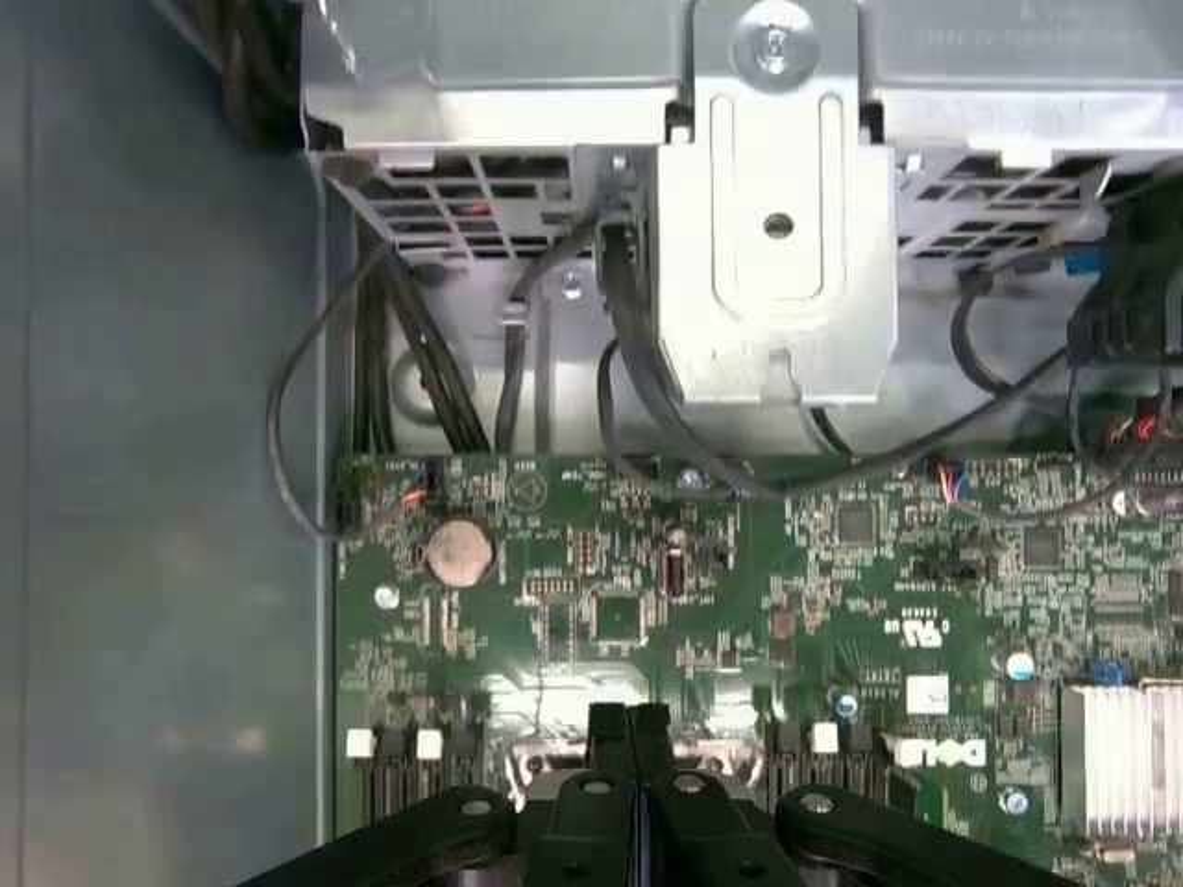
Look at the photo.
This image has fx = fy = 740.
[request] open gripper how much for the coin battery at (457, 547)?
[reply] approximately 2.0 centimeters
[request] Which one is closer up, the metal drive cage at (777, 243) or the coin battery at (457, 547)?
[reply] the metal drive cage
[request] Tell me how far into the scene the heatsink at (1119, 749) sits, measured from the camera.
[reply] approximately 21.6 centimeters
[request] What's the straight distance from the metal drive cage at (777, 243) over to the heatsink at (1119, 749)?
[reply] approximately 19.0 centimeters
